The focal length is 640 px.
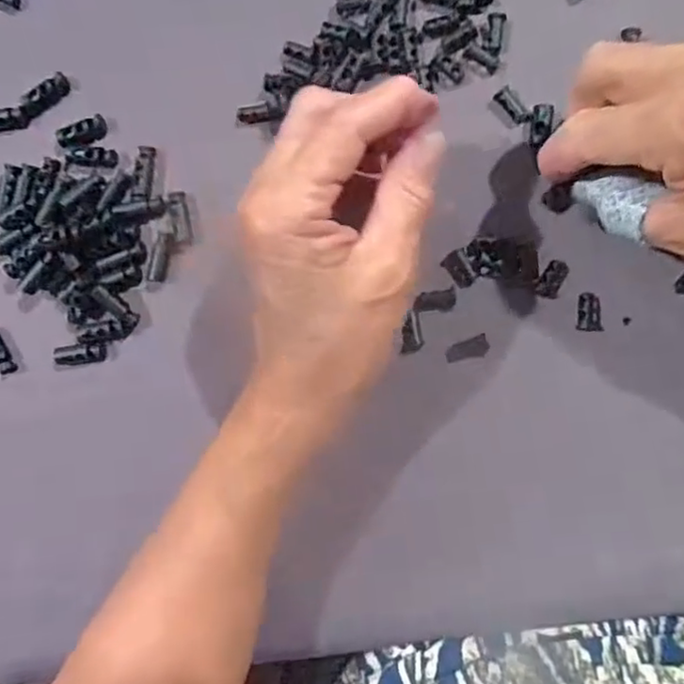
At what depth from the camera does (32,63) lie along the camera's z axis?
0.522m

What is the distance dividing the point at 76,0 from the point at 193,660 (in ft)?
1.806

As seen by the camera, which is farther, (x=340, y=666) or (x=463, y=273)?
(x=340, y=666)

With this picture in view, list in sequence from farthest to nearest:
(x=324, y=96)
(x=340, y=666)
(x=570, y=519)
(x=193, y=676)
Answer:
1. (x=340, y=666)
2. (x=570, y=519)
3. (x=193, y=676)
4. (x=324, y=96)

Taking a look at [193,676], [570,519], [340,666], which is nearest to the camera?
[193,676]

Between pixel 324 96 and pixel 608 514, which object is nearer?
pixel 324 96

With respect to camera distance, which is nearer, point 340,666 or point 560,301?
point 560,301

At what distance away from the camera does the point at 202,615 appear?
0.266 meters

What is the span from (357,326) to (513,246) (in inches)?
4.08

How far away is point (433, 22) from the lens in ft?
0.972

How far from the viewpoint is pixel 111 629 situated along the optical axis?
26.5 centimetres

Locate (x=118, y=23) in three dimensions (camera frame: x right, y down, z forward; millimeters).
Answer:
(-206, -294, 586)

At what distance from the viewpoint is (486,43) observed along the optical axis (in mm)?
292

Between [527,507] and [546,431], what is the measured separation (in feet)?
0.117

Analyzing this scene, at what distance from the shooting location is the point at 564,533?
0.948ft

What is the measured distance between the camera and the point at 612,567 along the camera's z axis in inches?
11.12

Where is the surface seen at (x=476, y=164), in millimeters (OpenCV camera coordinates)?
(62, -83, 299)

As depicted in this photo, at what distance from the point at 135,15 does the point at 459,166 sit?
446 millimetres

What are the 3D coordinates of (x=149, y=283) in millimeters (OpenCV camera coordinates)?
(-96, -29, 316)

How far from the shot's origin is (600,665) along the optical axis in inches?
10.64

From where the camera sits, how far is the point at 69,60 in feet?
1.812

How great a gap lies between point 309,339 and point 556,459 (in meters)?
0.138

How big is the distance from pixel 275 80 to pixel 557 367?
18.8cm
